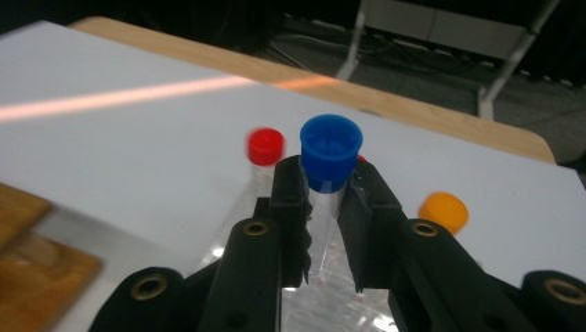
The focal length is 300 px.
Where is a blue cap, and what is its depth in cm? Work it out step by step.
Pixel: (331, 134)
Edges: (301, 154), (357, 154)
Size in the image = 357 - 301 = 56 px
Real size ~ 1.2 cm
Distance = focal length * real size / size in the image = 300 * 1.2 / 56 = 6.4 cm
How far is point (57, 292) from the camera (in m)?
0.20
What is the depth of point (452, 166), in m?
0.34
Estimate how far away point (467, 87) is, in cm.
171.2
